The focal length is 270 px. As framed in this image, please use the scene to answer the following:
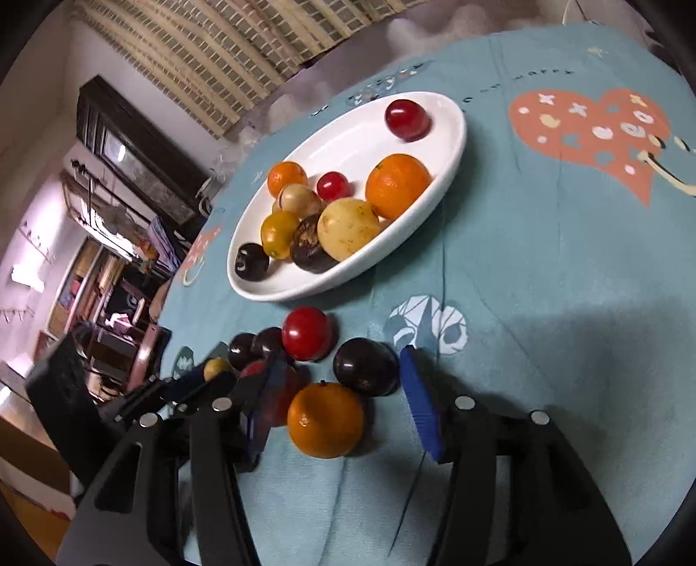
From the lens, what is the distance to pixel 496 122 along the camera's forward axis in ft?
0.533

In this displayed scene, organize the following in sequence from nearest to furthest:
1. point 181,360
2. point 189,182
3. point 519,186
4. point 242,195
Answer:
point 519,186
point 181,360
point 242,195
point 189,182

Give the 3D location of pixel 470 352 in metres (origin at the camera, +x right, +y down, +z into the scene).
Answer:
(0.057, 0.031, 0.108)

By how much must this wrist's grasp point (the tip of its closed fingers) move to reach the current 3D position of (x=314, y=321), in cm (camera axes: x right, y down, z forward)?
(-1.9, -1.5, 2.5)

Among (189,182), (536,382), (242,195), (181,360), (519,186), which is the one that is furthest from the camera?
(189,182)

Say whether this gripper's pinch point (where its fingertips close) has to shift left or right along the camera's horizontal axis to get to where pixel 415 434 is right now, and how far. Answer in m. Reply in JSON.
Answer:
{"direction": "right", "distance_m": 0.031}

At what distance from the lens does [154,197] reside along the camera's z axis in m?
1.413

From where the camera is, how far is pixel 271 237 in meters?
0.211

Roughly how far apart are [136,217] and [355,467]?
8.053 ft

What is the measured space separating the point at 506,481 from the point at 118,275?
4.627 meters

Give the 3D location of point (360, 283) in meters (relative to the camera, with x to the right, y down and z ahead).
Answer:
(0.010, -0.001, 0.173)

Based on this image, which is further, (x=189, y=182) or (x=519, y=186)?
(x=189, y=182)

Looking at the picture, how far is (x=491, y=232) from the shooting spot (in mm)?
130

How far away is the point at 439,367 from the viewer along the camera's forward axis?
114mm

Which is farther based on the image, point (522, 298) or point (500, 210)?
point (500, 210)

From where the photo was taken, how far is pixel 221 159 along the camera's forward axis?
41.77 inches

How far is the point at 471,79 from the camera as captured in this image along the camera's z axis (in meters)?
0.212

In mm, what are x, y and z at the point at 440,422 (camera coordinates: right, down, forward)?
(28, 41, 68)

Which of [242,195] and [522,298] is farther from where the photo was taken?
[242,195]

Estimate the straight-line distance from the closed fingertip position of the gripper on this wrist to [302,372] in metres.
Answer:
0.050

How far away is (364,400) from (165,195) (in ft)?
5.915

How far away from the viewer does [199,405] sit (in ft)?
0.501

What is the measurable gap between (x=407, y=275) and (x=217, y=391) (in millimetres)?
155

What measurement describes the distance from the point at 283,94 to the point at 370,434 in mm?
1212

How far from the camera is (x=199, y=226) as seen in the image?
61.68 inches

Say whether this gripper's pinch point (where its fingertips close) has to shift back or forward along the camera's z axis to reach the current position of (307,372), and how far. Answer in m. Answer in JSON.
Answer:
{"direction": "forward", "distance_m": 0.032}

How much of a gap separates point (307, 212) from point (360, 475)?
7.88 inches
